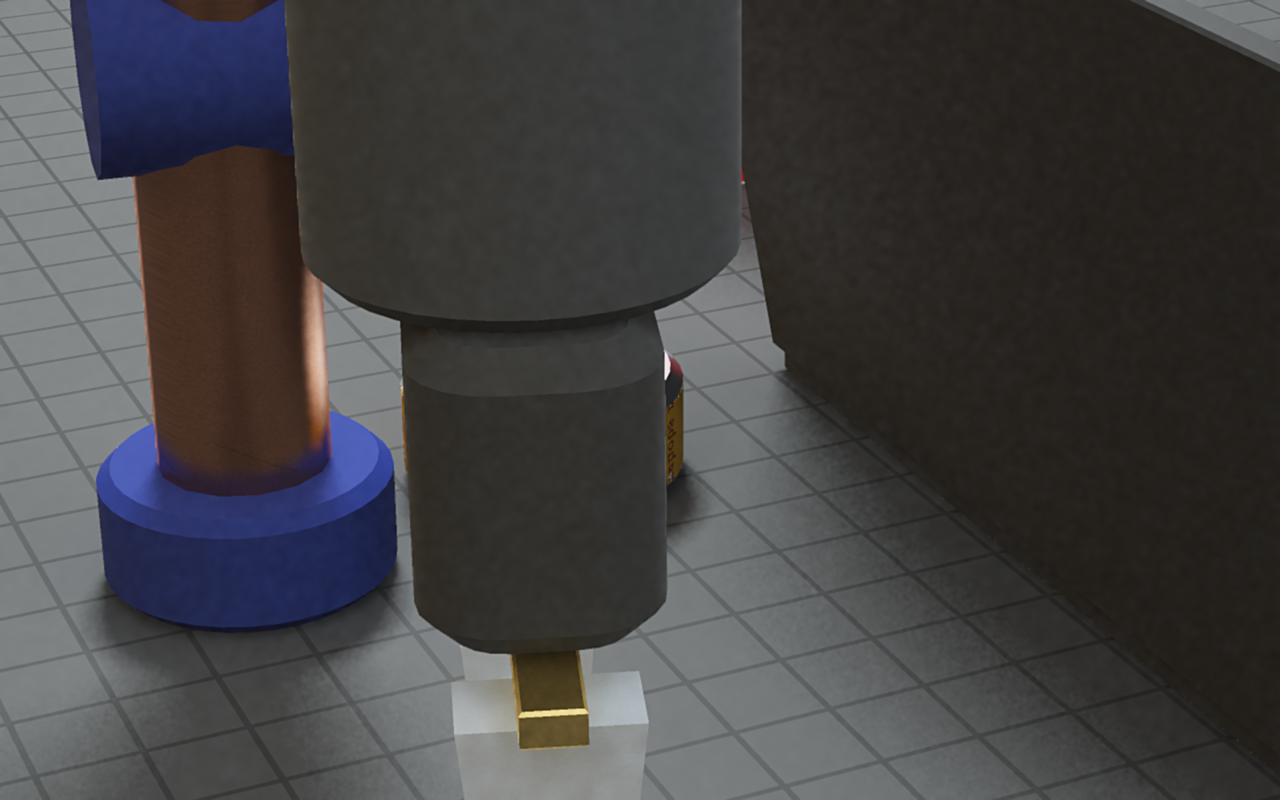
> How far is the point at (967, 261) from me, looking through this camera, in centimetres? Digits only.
76.5
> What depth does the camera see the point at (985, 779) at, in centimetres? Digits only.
70.3
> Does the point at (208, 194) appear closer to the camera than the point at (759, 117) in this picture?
yes
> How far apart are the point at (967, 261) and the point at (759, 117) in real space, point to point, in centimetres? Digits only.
12.7
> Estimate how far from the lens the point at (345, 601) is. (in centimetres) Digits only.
77.8
